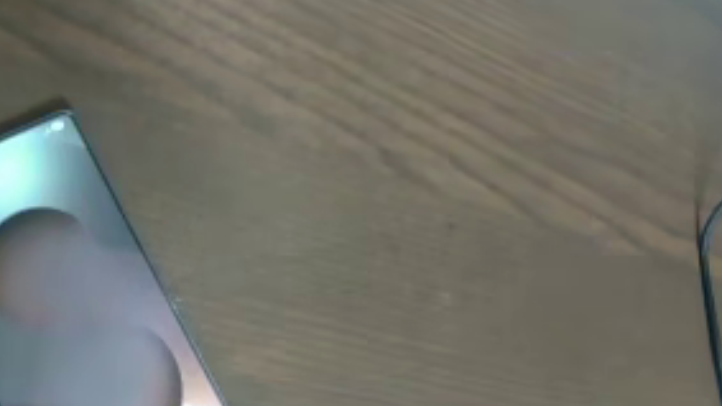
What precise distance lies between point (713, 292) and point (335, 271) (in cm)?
29.4

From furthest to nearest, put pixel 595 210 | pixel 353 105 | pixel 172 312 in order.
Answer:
pixel 595 210
pixel 353 105
pixel 172 312

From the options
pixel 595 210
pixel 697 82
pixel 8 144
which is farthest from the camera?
pixel 697 82

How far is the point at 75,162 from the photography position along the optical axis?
0.313 metres

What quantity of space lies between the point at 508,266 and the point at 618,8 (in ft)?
0.695

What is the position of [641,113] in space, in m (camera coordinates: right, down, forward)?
(0.179, -0.058, 0.548)

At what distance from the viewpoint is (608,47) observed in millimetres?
542

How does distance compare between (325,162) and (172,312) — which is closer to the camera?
(172,312)

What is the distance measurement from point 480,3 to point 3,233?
11.79 inches

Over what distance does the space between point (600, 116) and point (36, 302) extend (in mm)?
361

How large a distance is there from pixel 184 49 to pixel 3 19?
0.078 metres

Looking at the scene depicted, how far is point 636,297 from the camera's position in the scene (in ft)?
1.679

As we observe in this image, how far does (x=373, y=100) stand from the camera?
16.56 inches

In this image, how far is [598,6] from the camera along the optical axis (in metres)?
0.544

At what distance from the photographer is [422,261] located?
0.420m

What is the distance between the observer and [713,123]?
59.5 centimetres

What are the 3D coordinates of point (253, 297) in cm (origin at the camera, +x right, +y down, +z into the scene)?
(-4.7, 4.1, 36.0)

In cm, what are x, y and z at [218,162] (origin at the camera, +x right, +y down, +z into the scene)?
(-6.3, -1.8, 36.2)

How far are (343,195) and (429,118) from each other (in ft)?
0.243

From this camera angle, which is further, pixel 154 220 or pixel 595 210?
pixel 595 210

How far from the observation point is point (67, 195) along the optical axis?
12.19 inches

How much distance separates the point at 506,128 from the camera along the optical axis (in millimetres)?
472

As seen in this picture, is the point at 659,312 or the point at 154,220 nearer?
the point at 154,220
